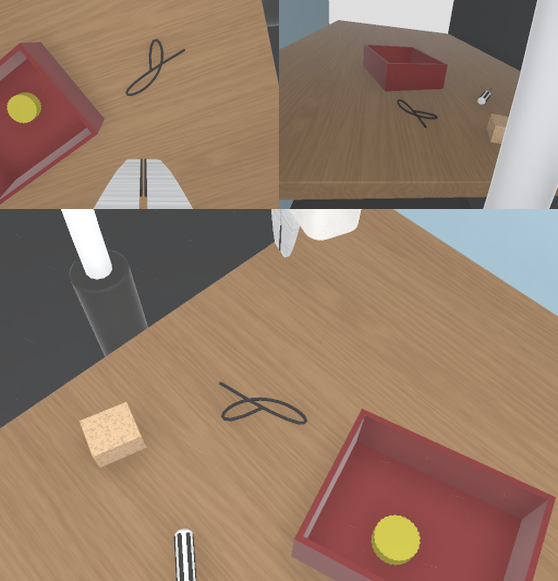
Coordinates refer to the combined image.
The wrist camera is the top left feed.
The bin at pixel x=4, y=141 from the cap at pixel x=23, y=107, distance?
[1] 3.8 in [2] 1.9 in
1
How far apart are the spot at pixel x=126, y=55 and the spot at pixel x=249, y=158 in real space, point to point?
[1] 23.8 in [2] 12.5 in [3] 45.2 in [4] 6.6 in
2
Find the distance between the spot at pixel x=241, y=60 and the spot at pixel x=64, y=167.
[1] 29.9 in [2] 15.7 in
2
